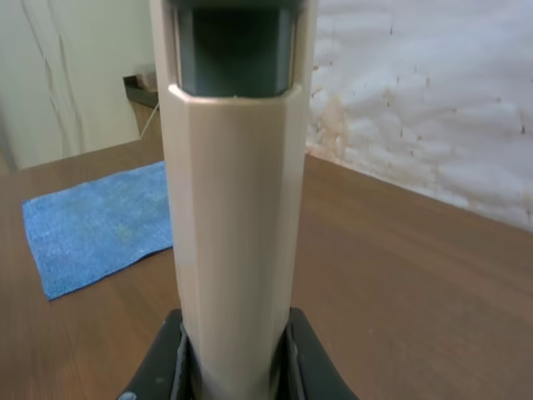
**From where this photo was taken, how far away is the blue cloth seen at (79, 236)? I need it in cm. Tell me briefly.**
49.8 cm, roughly.

